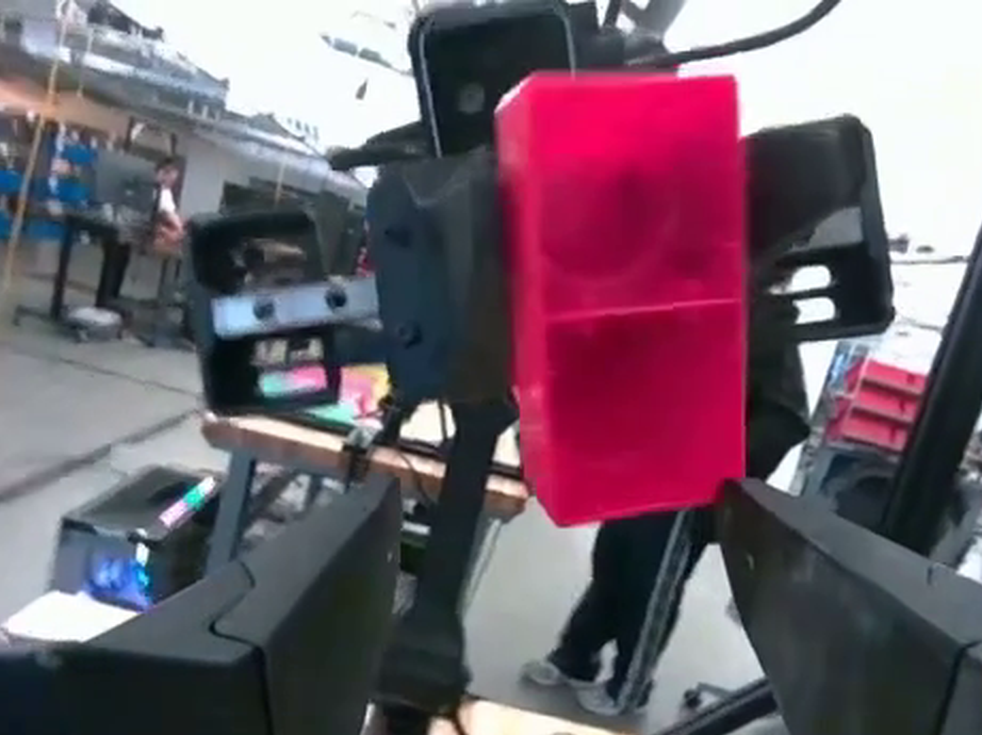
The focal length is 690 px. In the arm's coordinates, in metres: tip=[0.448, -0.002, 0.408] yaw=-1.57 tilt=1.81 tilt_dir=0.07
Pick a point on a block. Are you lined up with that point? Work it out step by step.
Block: at (631, 301)
Spot straight below the gripper: (571, 509)
Offset right in the picture ≈ 0.000 m
Offset up in the picture ≈ -0.005 m, ignoring height (the point only appears above the landing spot because of the viewpoint)
Picture right, in the arm's axes = (cos(yaw), sin(yaw)) = (cos(-1.57), sin(-1.57)) = (0.001, -1.000)
Picture up, in the arm's axes = (-sin(yaw), cos(yaw)) = (1.000, 0.001)
Move = offset right × picture right + offset up × picture up = 0.000 × (0.001, -1.000) + (-0.005) × (1.000, 0.001) = (-0.005, 0.000) m
Goal = tip + move = (0.448, -0.002) + (-0.005, 0.000) = (0.443, -0.002) m
Distance to move = √((-0.005)² + 0.000²) = 0.005 m
Lined up (within 0.02 m)? 0.005 < 0.02, so yes
